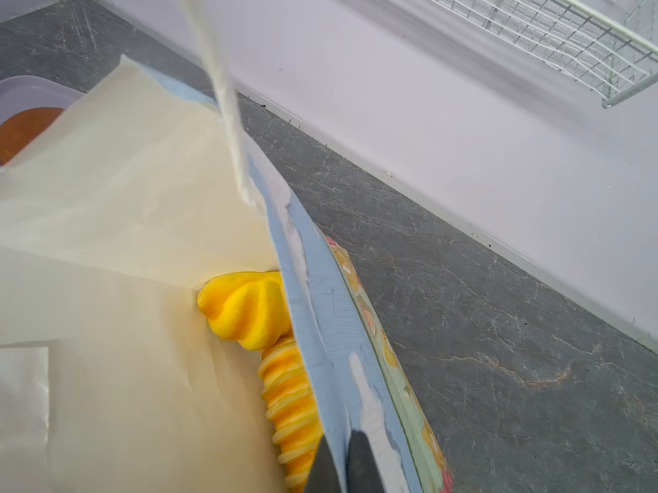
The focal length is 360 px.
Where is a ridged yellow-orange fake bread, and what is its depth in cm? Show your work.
Position in the image: (241, 300)
Endpoints: (235, 273), (251, 350)
Apparent size = sqrt((251 - 235)^2 + (350 - 273)^2) = 79 px
Physical size: about 5.6 cm
Distance from the camera = focal length * physical size / apparent size = 360 * 5.6 / 79 = 25.5 cm
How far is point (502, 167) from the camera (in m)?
0.470
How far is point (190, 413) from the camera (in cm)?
24.6
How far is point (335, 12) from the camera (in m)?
0.446
